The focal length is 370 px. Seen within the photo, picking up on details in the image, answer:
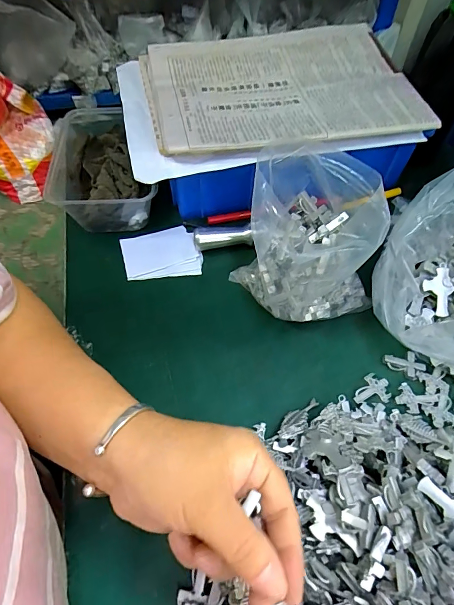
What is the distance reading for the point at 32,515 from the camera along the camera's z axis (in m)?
0.189

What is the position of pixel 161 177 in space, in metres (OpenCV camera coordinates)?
(-0.060, -0.115, 0.344)

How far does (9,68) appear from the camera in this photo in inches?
84.82

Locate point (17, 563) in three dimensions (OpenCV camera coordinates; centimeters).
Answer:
(-9.4, 11.8, 16.9)

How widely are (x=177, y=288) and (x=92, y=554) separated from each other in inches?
9.10

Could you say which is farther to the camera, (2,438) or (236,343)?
(236,343)

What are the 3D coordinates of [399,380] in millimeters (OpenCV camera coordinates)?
(150, 68, 326)

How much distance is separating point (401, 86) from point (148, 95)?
268mm

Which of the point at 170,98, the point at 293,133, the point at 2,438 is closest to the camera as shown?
the point at 2,438

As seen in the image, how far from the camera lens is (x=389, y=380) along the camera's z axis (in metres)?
0.325

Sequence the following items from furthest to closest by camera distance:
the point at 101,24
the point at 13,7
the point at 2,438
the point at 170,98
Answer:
1. the point at 101,24
2. the point at 13,7
3. the point at 170,98
4. the point at 2,438

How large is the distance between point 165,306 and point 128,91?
248 mm

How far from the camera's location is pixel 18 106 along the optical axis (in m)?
1.779

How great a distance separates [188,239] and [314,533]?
0.298 meters

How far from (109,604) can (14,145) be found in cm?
181.5

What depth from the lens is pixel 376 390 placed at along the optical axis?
1.046 ft

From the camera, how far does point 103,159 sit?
1.437 ft

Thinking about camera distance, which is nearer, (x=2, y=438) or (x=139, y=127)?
(x=2, y=438)

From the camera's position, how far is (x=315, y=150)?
13.89 inches

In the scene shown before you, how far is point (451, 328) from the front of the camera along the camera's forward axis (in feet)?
1.018

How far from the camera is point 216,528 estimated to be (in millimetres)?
178

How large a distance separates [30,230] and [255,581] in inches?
66.25

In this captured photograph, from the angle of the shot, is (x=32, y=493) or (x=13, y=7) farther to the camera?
(x=13, y=7)
